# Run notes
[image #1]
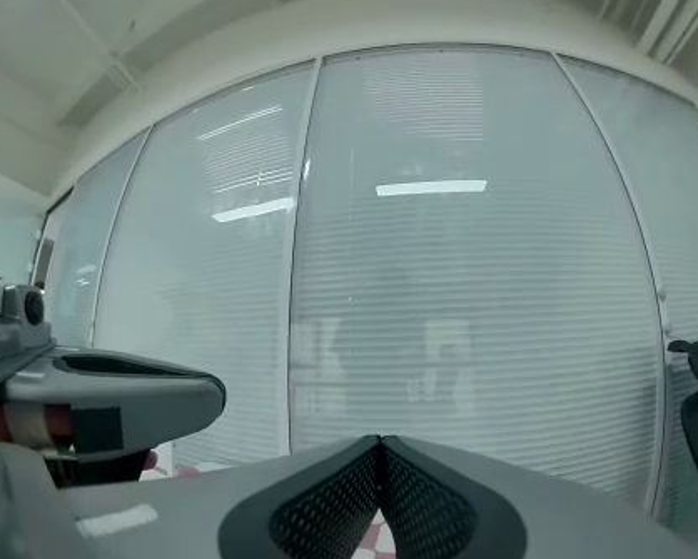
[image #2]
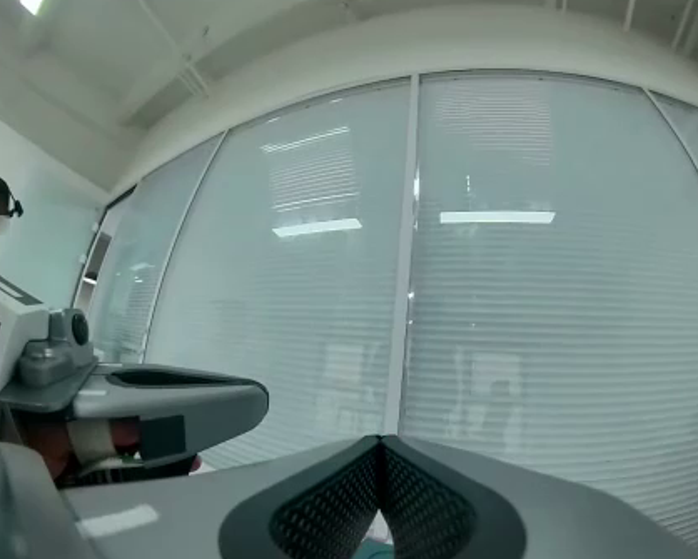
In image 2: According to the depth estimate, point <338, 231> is 744 millimetres from the camera.
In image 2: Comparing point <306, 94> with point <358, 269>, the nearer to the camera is point <358, 269>.
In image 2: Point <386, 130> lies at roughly 854 millimetres from the camera.
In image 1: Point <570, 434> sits 382 millimetres from the camera.
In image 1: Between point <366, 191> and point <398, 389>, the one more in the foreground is point <398, 389>.
